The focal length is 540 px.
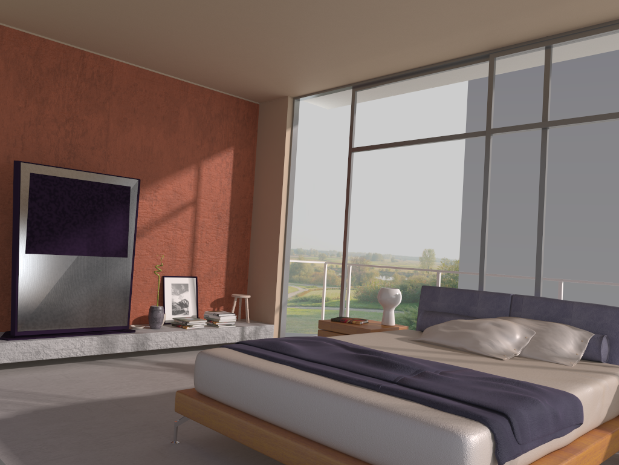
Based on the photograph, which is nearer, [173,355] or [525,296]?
[525,296]

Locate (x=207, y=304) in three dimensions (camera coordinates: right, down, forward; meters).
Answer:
(-1.28, 0.90, 6.67)

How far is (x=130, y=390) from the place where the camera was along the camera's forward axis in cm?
431

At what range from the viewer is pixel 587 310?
3.84m

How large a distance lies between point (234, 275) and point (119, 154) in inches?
82.8

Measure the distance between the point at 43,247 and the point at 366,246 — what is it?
64.8 feet

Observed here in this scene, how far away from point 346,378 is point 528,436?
0.83 m

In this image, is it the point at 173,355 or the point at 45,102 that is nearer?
the point at 45,102

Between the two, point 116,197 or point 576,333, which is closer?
point 576,333

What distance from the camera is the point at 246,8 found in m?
4.40

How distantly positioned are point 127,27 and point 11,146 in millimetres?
1585

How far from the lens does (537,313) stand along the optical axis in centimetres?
407

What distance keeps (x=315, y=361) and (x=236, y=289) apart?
414 cm

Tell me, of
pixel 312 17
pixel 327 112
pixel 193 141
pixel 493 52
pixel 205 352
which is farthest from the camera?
pixel 327 112

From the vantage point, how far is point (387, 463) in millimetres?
2171

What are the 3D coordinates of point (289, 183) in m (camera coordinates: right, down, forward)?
(-0.26, -0.62, 6.81)

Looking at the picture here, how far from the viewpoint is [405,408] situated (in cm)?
222

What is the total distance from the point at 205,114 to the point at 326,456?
5.11 metres

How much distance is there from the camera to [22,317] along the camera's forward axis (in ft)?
15.6

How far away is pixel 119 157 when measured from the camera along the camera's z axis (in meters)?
5.86

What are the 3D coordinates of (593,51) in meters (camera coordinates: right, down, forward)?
(2.57, -1.64, 4.85)

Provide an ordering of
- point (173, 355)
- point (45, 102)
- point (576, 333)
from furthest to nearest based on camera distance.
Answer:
point (173, 355) > point (45, 102) > point (576, 333)

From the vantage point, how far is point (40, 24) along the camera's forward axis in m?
5.00
